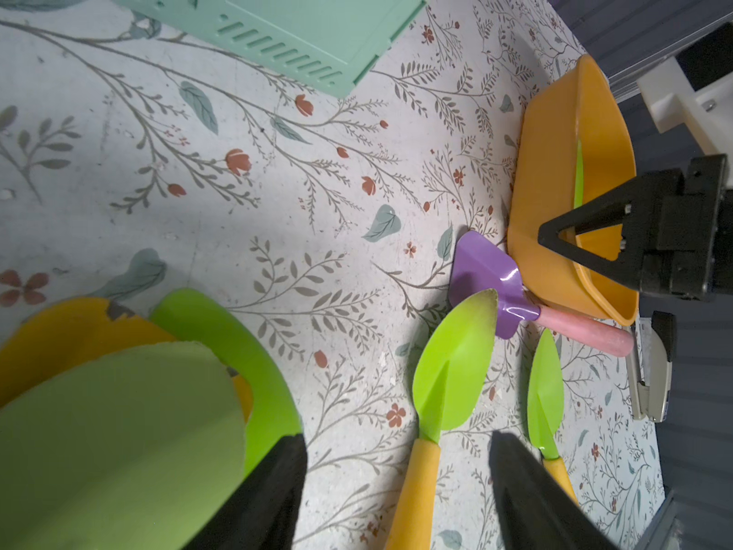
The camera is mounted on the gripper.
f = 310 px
Should the photographer's focus distance for the yellow handle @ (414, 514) be set nearer or farther compared with that for the purple shovel?
=> nearer
If the camera's far clipping plane were pulled steadily inward, which of the yellow handle or the purple shovel would get clipped first?
=> the purple shovel
If I slice the image with a vertical cut through the gripper, which piece, right or left, would contain the purple shovel?
=> right
If each object's y is its pixel distance from the top edge of the image, which is farther from zero, the purple shovel or the yellow handle?
=> the yellow handle
To place a caption next to the purple shovel inside the gap between the purple shovel and the gripper, should it sit to the right or left of the purple shovel?
=> left
